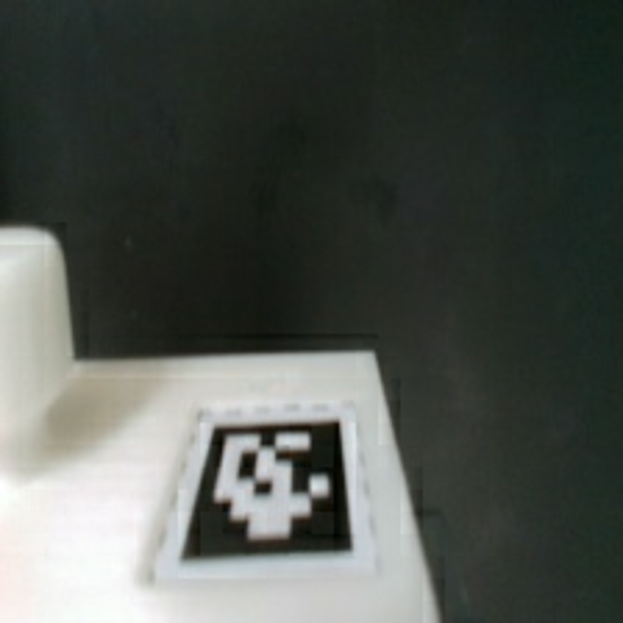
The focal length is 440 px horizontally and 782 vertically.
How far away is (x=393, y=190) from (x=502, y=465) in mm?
64

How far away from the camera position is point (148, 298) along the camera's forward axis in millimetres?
132

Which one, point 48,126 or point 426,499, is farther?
point 426,499

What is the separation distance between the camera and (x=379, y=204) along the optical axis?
129 millimetres

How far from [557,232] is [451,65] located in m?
0.04

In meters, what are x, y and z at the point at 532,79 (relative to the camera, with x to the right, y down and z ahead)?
(0.061, -0.036, 0.123)

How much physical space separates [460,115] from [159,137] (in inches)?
3.34

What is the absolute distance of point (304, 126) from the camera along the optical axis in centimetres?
12.4

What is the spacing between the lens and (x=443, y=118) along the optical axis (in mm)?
125

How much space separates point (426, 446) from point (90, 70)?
118 millimetres

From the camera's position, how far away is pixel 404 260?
132mm

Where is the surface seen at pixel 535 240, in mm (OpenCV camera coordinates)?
(65, -11, 132)

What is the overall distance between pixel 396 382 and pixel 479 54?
0.193ft

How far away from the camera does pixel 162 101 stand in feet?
0.40

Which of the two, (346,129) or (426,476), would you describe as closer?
(346,129)

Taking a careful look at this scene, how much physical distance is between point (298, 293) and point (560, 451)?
3.57 inches

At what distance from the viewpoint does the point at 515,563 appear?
15.2 cm

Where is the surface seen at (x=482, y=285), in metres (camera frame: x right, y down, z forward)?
(0.051, -0.004, 0.134)

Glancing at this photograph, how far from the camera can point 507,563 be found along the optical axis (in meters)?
0.15

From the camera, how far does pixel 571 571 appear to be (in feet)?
0.50
